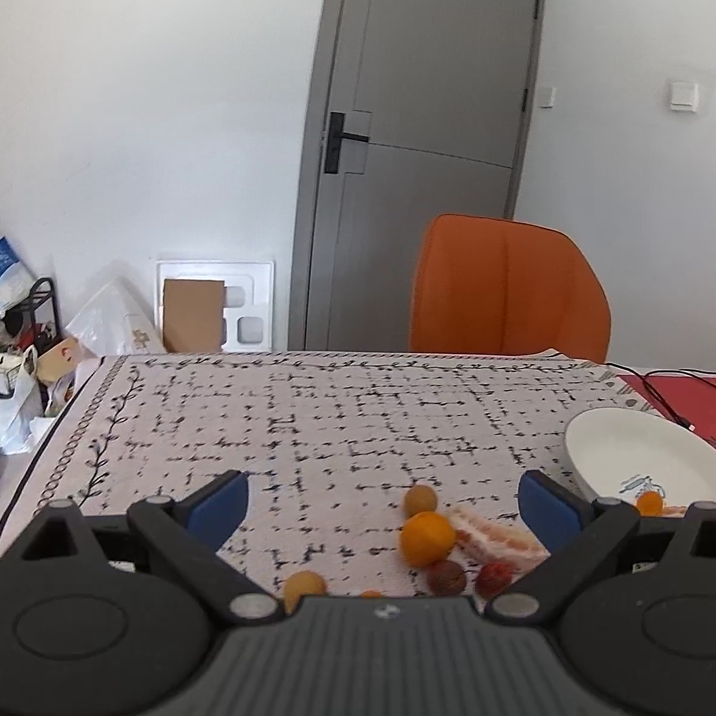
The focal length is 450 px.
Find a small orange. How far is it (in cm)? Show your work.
Location: (428, 538)
Edge pixels: (400, 548), (452, 527)
Size in pixels = √((452 - 400)² + (548 - 527)²) = 56 px
Real size ≈ 3.6 cm
Depth = focal length × real size / size in pixels = 450 × 3.6 / 56 = 28.9 cm
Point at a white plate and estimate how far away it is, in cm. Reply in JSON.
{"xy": [622, 451], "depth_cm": 41.5}
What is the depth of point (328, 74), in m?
1.370
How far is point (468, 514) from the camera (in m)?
0.318
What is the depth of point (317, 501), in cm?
32.1
